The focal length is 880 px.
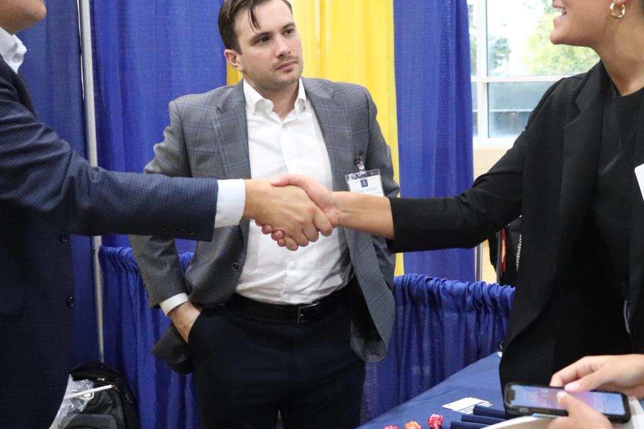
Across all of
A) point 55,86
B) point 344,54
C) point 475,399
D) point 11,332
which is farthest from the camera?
point 344,54

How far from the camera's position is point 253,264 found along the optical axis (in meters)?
2.51

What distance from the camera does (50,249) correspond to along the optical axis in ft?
6.60

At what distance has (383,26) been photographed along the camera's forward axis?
4.63m

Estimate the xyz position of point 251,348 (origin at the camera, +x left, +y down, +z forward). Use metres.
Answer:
(0.20, 0.37, 2.48)

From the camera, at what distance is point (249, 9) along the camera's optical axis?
2.65m

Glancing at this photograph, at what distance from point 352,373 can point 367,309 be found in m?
0.20

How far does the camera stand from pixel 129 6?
345cm

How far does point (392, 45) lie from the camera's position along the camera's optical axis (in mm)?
4711

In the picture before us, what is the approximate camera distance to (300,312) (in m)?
2.49

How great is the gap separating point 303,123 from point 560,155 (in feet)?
2.98

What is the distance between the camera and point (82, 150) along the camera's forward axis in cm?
348

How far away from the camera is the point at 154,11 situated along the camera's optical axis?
353 centimetres

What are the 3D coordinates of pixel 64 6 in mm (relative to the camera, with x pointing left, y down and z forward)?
(973, -784, 3313)

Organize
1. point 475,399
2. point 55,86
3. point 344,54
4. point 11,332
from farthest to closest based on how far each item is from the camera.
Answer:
1. point 344,54
2. point 55,86
3. point 475,399
4. point 11,332

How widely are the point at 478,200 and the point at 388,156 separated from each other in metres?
0.65

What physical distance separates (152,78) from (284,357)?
5.06 feet

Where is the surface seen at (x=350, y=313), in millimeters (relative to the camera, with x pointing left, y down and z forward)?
(-86, 293, 2613)

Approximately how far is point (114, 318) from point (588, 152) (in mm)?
2356

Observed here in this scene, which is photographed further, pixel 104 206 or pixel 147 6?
pixel 147 6

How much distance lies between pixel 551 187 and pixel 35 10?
126cm

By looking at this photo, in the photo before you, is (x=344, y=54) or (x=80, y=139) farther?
(x=344, y=54)

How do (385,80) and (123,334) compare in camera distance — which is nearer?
(123,334)
